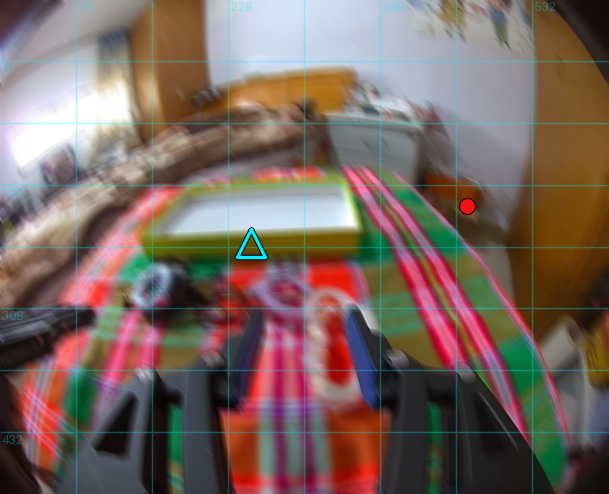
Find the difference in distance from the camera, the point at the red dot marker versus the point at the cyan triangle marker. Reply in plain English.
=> I'd say 27 in.
